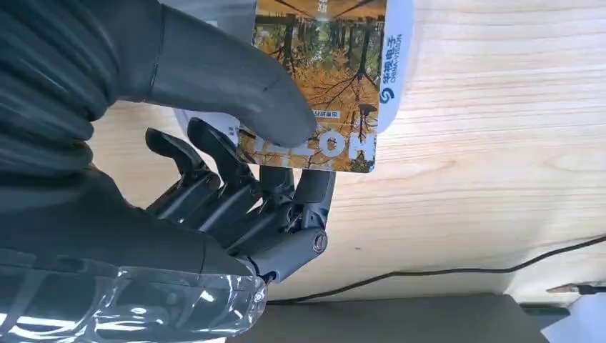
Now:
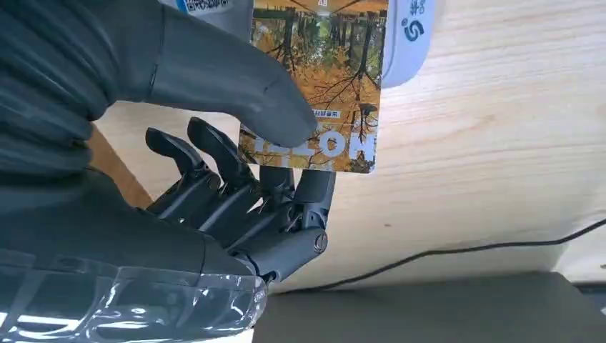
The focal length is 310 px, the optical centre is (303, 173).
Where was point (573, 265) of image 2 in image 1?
[522, 288]
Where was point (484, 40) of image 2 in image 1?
[450, 99]
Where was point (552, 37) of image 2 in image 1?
[507, 102]
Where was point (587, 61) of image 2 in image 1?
[535, 122]
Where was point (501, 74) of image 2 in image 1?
[464, 128]
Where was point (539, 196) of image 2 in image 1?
[495, 229]
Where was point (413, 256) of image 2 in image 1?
[380, 276]
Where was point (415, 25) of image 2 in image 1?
[387, 91]
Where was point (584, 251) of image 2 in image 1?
[532, 277]
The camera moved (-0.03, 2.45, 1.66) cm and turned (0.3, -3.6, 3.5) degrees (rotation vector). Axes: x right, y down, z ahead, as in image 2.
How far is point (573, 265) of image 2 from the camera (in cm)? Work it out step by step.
In image 1: (522, 288)
Lens distortion: small
Without the rotation = (522, 288) rotated by (-0.3, 3.6, -3.5) degrees = (560, 281)
Parallax in y = 281 - 265 = 16 px
Pixels from centre = 281 - 173 = 108 px
Depth = (focal length * move down - pixels from centre * move ahead) / parallax = (310 * 2.45 - 108 * 1.66) / 16 = (759.5 - 179.28) / 16 = 580.22 / 16 = 36.3 cm
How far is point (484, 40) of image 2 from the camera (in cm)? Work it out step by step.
In image 1: (450, 99)
Lens distortion: small
Without the rotation = (450, 99) rotated by (-0.3, 3.6, -3.5) degrees = (469, 89)
Parallax in y = 89 - 40 = 49 px
Pixels from centre = 89 - 173 = -84 px
Depth = (focal length * move down - pixels from centre * move ahead) / parallax = (310 * 2.45 - (-84) * 1.66) / 49 = (759.5 - (-139.44)) / 49 = 898.94 / 49 = 18.3 cm
